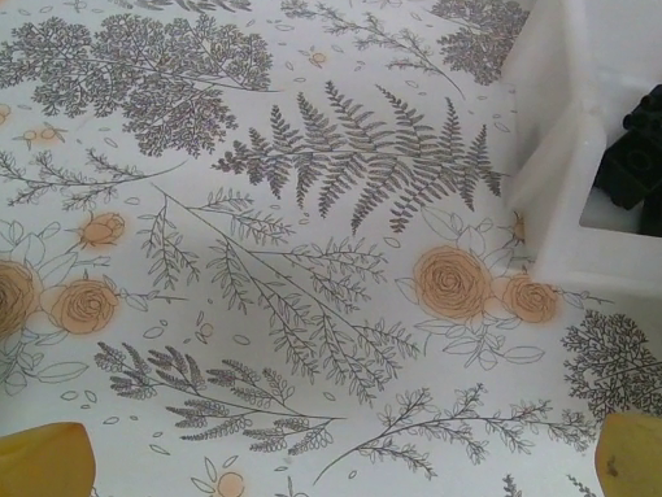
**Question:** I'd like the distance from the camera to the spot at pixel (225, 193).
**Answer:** 26.4cm

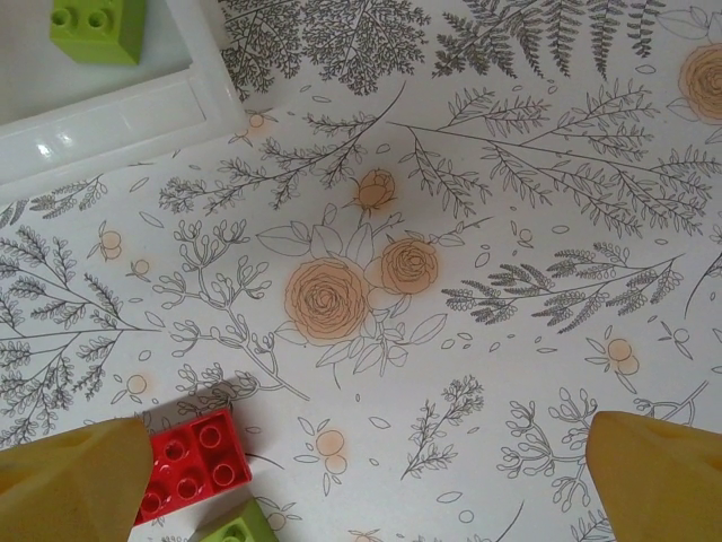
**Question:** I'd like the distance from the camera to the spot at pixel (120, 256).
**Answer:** 20.9cm

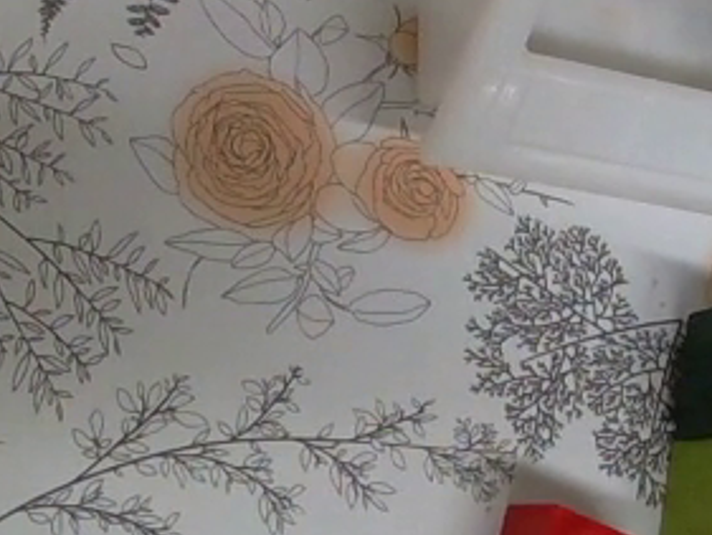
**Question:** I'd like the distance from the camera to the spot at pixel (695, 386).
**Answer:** 25.3cm

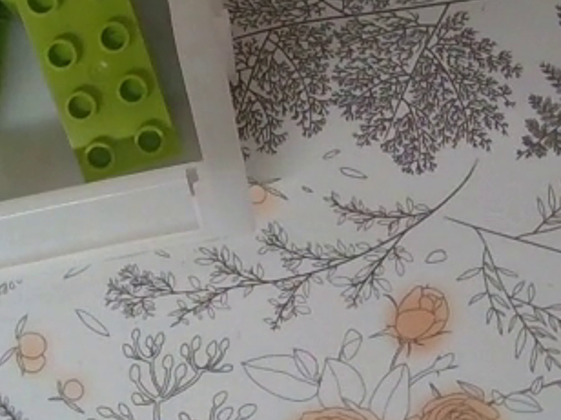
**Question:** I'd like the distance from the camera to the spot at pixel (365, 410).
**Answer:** 23.4cm

